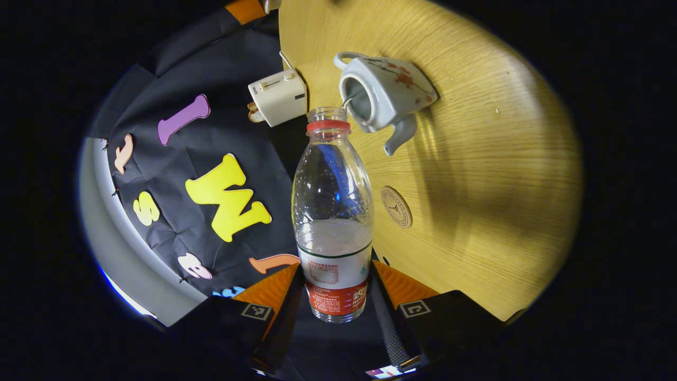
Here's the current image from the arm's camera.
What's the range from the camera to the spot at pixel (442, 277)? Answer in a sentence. From the lens, the spot at pixel (442, 277) is about 298 mm away.
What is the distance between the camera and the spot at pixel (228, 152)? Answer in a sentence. The camera depth at the spot at pixel (228, 152) is 535 mm.
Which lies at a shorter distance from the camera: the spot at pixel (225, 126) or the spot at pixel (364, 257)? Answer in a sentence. Comparing how far the spot at pixel (225, 126) and the spot at pixel (364, 257) are from the camera, the nearer is the spot at pixel (364, 257).
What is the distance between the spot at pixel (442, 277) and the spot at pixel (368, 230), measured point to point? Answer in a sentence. In the real scene, the spot at pixel (442, 277) and the spot at pixel (368, 230) are separated by 355 mm, point to point.
